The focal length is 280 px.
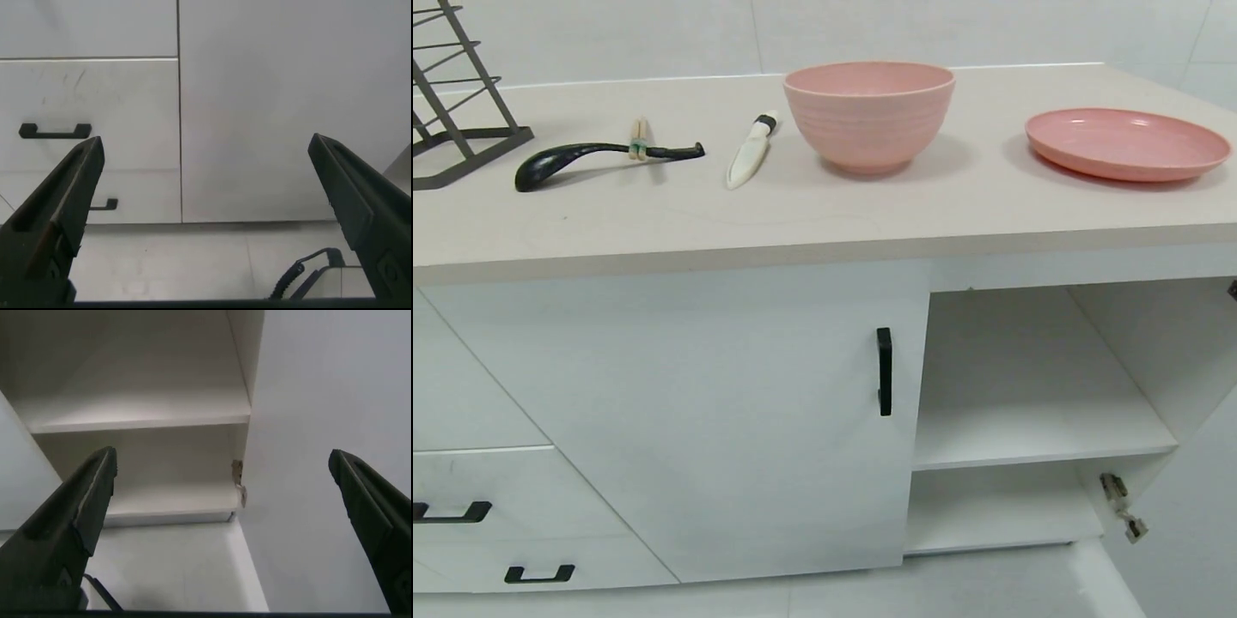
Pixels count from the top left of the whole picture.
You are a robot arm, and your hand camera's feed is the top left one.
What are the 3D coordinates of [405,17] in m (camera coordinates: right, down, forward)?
(0.227, -0.156, 0.334)

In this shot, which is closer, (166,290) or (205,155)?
(205,155)

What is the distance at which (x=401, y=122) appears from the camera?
1.535 ft

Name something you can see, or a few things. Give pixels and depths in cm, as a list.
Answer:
- drawers (52, 94): 36.0 cm

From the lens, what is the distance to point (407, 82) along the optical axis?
40.7cm

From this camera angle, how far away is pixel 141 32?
31.1cm

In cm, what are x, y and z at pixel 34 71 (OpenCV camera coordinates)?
(-21.4, -10.3, 33.3)

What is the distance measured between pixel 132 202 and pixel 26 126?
0.855 ft

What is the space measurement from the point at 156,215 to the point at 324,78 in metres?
0.44

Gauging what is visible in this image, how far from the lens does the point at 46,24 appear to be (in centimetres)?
29.3

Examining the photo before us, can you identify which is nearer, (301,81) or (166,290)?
(301,81)

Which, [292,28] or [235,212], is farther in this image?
[235,212]

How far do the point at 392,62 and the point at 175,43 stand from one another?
0.28 meters

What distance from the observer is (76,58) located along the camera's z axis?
12.98 inches

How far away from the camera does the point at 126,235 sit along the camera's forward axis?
2.404 ft

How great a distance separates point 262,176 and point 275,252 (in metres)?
0.30

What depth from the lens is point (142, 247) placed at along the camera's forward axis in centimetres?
71.8

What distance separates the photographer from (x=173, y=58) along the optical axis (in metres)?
0.34
